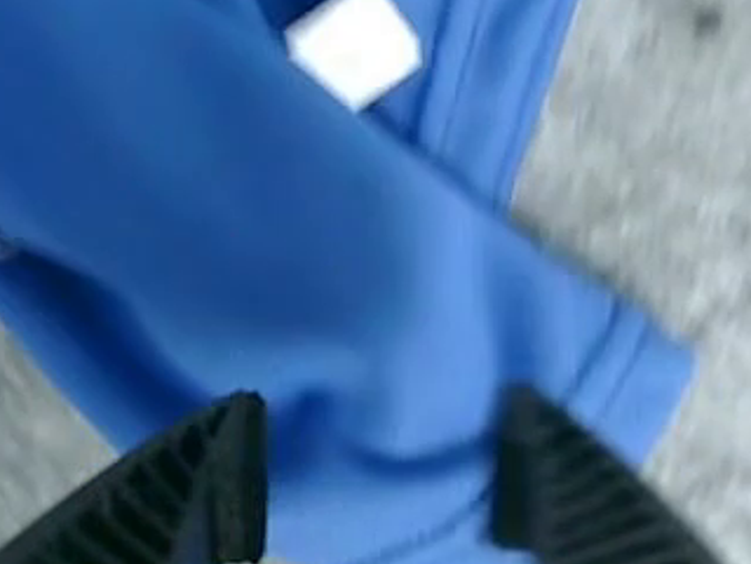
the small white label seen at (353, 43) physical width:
2 cm
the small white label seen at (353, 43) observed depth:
18 cm
